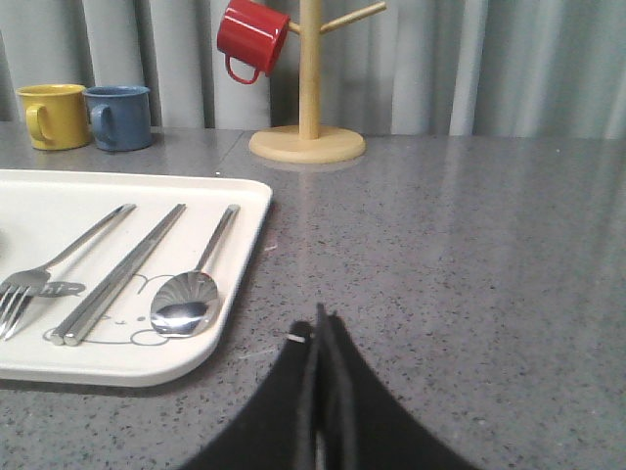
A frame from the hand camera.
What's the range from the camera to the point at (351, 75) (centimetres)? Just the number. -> 68.0
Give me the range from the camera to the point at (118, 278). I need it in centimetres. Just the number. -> 30.7
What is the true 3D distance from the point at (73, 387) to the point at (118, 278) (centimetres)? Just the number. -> 9.0
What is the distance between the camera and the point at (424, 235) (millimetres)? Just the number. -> 383
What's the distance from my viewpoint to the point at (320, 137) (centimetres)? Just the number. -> 62.5
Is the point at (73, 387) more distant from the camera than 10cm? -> yes
